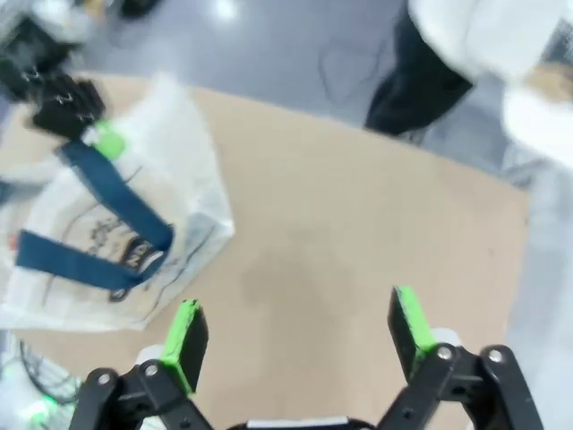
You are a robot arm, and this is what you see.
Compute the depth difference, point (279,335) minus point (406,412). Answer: 435 millimeters
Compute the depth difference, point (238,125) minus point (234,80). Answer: -1074 millimeters
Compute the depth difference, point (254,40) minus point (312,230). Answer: 1164 millimeters
